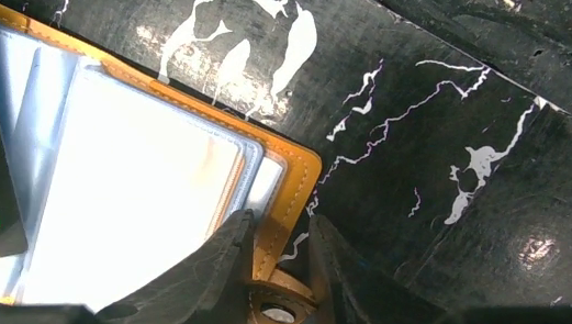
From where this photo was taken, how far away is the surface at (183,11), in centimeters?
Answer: 14.3 centimeters
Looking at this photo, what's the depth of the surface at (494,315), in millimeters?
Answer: 33 millimeters
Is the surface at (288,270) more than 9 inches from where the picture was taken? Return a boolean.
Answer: false
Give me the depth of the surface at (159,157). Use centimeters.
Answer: 14.4 centimeters
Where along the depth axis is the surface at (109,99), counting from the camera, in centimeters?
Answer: 14.2 centimeters
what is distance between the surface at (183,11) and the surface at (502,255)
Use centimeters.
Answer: 12.1 centimeters
